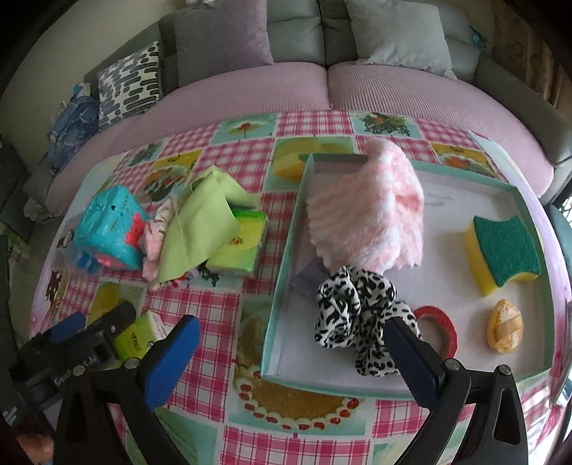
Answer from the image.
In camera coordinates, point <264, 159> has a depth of 0.29 m.
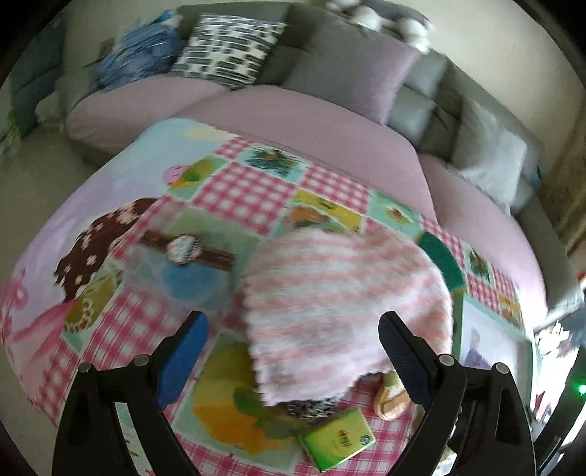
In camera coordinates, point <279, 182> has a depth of 0.35 m.
